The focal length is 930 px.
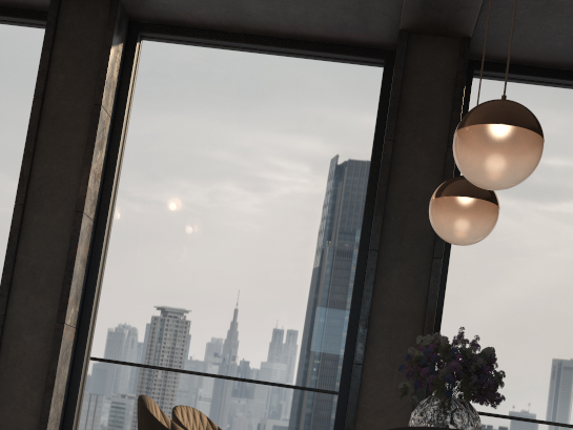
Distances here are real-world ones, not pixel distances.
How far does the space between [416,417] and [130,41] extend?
3.47 meters

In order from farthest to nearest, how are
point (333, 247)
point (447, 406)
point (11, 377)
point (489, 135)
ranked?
point (333, 247) > point (11, 377) > point (447, 406) > point (489, 135)

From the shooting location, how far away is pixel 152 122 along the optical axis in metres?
5.41

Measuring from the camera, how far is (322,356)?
16.5ft

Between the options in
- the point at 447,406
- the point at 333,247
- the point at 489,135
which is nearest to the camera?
the point at 489,135

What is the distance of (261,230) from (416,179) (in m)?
0.91

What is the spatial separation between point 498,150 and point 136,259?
3144mm

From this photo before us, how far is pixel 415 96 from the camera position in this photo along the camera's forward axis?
5072 millimetres

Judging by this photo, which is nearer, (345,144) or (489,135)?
(489,135)

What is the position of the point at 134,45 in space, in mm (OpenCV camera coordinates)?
(-870, -954, 5487)

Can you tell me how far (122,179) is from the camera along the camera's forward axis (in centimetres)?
534

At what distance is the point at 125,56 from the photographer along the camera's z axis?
18.0 feet

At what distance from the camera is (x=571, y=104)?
208 inches

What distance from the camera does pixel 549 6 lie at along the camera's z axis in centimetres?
467

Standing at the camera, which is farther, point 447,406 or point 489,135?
point 447,406

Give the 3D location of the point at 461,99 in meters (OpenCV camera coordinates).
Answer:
(0.92, -0.60, 5.02)

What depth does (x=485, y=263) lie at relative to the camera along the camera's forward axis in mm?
5101

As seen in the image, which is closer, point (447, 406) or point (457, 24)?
point (447, 406)

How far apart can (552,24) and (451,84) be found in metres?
0.58

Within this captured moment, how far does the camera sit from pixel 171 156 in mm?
5357

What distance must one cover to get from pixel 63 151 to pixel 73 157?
6 cm

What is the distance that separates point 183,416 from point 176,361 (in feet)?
6.88

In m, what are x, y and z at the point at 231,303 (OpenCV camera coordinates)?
(-0.30, 0.49, 5.13)
